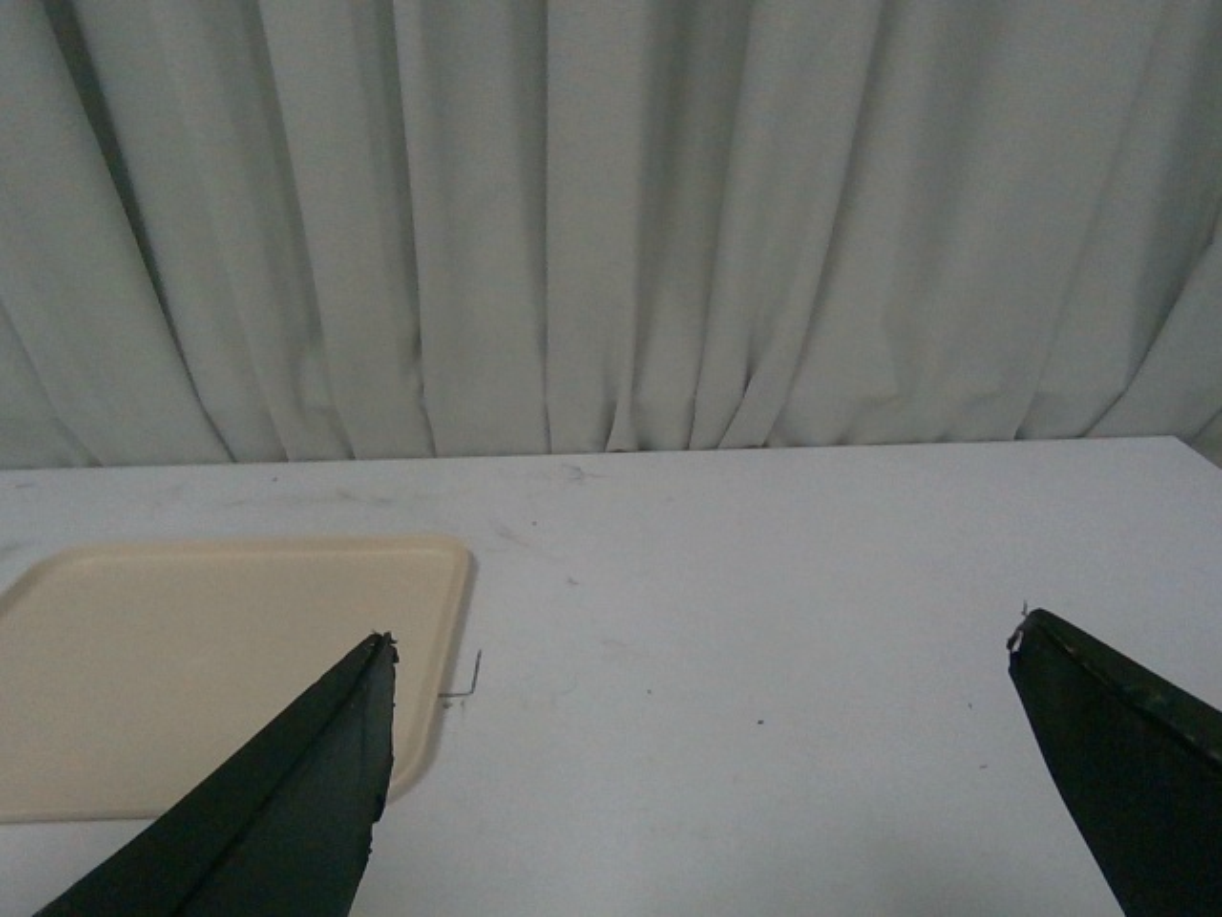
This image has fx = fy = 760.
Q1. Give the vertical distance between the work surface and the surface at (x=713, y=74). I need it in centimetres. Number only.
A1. 30.2

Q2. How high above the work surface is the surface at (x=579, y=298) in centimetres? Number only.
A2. 15.4

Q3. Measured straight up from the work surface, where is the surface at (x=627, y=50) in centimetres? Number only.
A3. 31.7

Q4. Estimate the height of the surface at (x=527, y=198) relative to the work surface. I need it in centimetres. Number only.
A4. 22.7

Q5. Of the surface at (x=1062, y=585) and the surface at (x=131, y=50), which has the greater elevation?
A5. surface at (x=131, y=50)

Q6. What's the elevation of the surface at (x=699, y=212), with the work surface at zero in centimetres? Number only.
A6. 21.3

